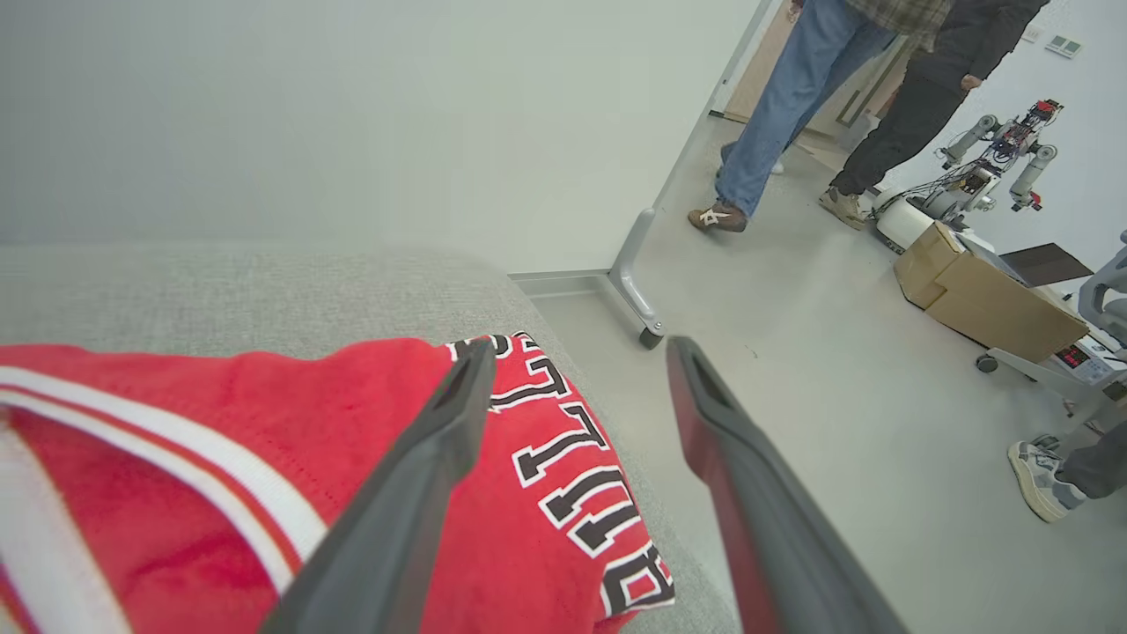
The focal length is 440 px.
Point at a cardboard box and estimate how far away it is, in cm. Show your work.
Location: (972, 298)
Opposite edges: (965, 335), (1007, 274)
Apparent span = √((1007 − 965)² + (335 − 274)²) = 74 px
Actual span ≈ 24.9 cm
Distance = focal length × actual span / apparent span = 440 × 24.9 / 74 = 148.1 cm
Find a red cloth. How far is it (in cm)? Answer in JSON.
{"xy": [205, 456], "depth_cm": 11.6}
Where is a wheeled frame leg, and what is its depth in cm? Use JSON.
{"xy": [620, 274], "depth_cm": 94.3}
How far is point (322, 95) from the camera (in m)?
0.484
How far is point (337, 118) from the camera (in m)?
0.507
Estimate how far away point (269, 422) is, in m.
0.132
